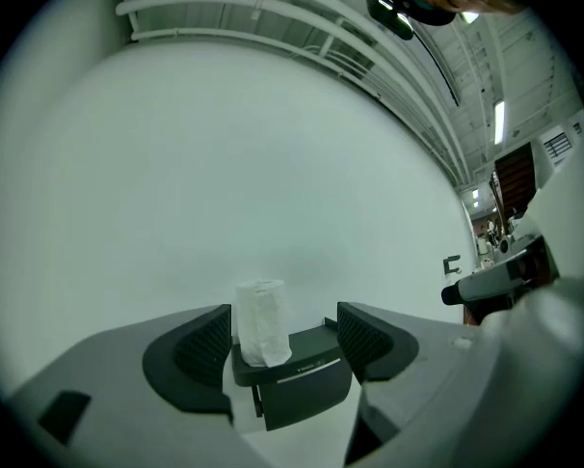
How far off is point (x=208, y=198) from whoever took this picture, in centimeters? Number only.
Answer:
24.1
depth of point (x=237, y=273)
Use centimeters. Number only.
Answer:
23.4
depth of point (x=213, y=217)
Use centimeters. Number only.
Answer:
23.8
Is the separation between point (x=394, y=261) and the camera under 74 cm? Answer yes or no.
Answer:
yes
Point (x=226, y=101) — depth, in centimeters? Number only.
Answer:
31.4
Looking at this photo, what's the depth of point (x=331, y=306), in centimeters? Number only.
Answer:
29.0
